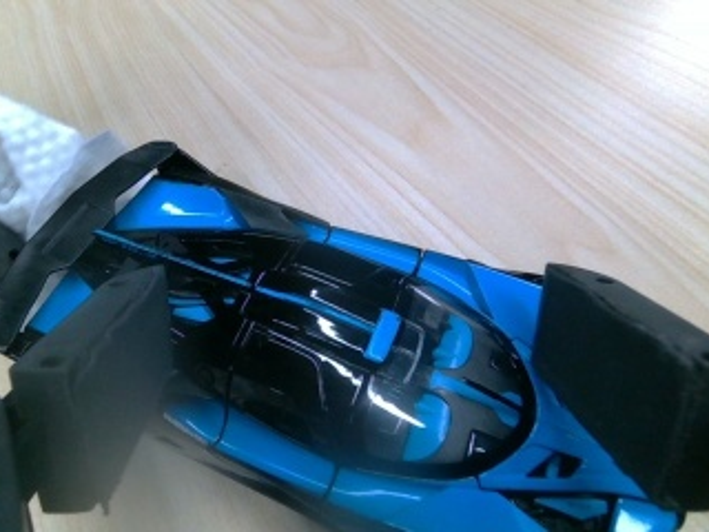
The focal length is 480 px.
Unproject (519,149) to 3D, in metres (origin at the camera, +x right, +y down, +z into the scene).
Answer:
(0.057, -0.041, 0.175)

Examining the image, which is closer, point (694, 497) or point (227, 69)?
point (694, 497)

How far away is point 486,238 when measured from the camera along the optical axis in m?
0.15

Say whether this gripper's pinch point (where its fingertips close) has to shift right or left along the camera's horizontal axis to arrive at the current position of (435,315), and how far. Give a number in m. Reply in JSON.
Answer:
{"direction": "right", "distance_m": 0.019}

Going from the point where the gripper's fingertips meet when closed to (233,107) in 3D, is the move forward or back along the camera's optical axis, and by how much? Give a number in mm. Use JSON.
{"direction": "forward", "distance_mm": 81}

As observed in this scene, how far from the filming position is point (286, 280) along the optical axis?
0.337 feet

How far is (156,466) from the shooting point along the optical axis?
0.11m

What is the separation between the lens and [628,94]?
191 mm

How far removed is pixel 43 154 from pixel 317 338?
3.37 inches

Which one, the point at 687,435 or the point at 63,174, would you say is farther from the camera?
the point at 63,174

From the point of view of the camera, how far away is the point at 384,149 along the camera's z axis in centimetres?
17.6

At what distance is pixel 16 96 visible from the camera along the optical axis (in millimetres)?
204

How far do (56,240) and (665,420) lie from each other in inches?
5.02

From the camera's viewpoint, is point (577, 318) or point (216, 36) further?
point (216, 36)

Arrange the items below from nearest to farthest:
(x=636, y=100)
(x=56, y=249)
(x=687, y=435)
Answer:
(x=687, y=435), (x=56, y=249), (x=636, y=100)

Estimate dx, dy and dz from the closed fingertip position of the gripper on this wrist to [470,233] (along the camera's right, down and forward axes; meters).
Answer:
(0.037, -0.016, 0.040)

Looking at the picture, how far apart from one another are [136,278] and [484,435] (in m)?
0.07

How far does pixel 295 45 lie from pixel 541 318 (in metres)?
0.18

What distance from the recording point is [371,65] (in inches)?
8.16

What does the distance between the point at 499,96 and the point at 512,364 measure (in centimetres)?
12.6

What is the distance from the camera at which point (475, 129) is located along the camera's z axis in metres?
0.18

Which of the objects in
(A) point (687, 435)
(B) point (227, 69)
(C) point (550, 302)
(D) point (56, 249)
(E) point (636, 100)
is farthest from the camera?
(B) point (227, 69)

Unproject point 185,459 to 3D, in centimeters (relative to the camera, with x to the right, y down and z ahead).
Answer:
(-4.1, 4.7, 11.4)

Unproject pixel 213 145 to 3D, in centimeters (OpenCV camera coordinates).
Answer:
(-5.4, -4.6, 18.1)

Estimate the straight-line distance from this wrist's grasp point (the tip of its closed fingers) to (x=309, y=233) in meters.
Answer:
0.02

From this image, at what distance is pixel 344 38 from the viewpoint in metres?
0.22

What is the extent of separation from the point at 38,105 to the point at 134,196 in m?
0.12
